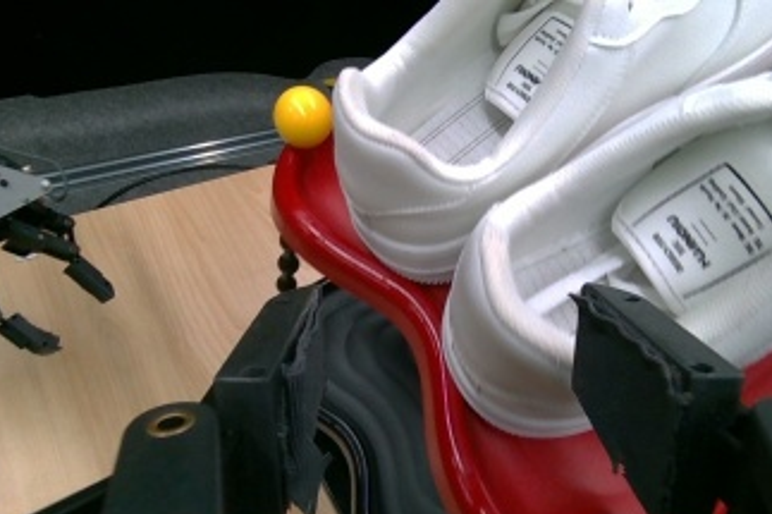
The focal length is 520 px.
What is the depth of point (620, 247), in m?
0.21
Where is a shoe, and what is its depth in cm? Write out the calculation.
Position in the image: (732, 209)
Opposite edges: (649, 115), (750, 363)
Span in the image = √((750 − 649)² + (363 − 115)²) = 268 px
Real span ≈ 8.4 cm
Depth = focal length × real span ÷ span in the image = 520 × 8.4 ÷ 268 = 16.3 cm
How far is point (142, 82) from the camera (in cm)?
140.3
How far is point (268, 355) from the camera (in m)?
0.08
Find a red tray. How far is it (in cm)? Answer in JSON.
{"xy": [524, 486], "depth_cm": 22.2}
